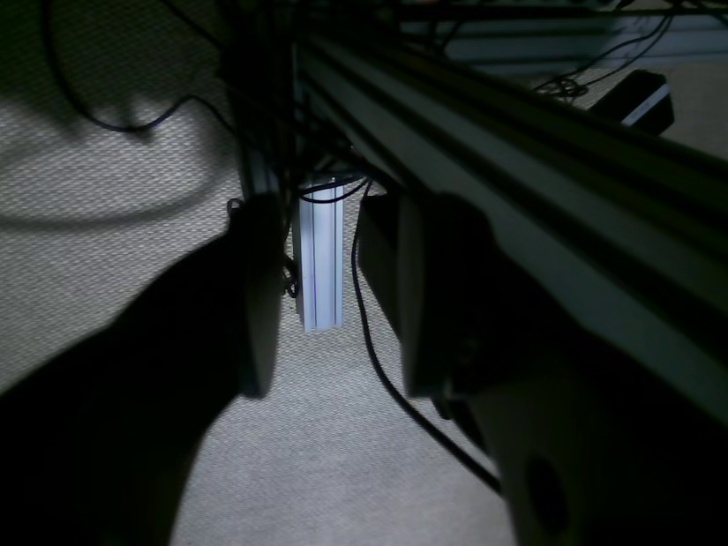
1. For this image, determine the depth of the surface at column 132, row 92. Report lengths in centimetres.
About 56.6cm.
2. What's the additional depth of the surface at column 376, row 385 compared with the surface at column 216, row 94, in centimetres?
That's about 34.5cm.
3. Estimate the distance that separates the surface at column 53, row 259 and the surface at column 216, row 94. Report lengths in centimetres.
Roughly 31.9cm.
